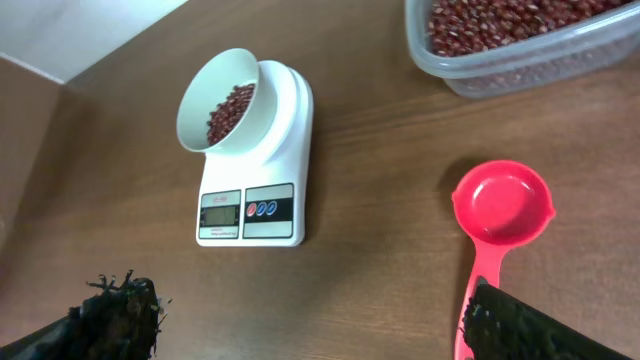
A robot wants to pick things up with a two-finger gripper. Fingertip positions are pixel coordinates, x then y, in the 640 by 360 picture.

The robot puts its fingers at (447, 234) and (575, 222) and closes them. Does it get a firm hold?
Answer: Yes

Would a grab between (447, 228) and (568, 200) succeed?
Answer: Yes

